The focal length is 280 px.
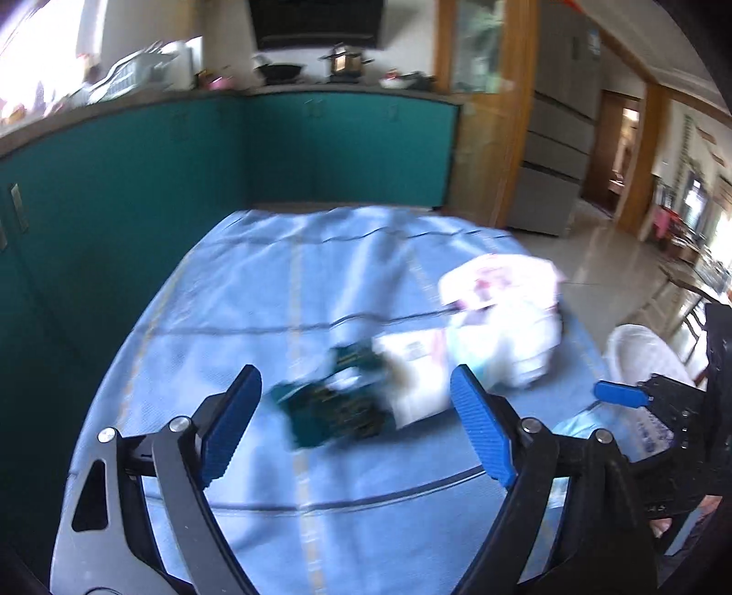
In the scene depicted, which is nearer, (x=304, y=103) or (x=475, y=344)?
(x=475, y=344)

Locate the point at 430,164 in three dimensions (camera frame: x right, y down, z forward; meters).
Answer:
(0.464, -0.798, 1.548)

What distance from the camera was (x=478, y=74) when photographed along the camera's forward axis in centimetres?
105.9

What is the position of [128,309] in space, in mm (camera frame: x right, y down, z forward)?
(-621, 41, 589)

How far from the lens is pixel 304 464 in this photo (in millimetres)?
156

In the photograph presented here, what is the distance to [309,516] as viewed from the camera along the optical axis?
0.420 ft

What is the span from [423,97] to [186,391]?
170.7 centimetres

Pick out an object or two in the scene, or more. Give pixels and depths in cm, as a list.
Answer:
- white packet (412, 380): 17.0 cm
- dark green packet (334, 408): 15.2 cm
- blue tablecloth (256, 302): 27.9 cm

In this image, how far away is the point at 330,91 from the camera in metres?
1.253

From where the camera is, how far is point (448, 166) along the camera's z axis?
1.562m

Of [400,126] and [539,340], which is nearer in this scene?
[539,340]

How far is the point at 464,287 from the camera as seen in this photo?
0.266m

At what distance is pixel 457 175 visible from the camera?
1.488 m

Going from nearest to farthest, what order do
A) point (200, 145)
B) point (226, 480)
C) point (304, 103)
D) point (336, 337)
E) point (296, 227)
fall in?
point (226, 480) → point (336, 337) → point (296, 227) → point (200, 145) → point (304, 103)

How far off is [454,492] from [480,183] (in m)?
1.402

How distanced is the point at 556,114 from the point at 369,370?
6.372 ft

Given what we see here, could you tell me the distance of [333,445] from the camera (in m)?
0.169

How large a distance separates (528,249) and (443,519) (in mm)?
1748
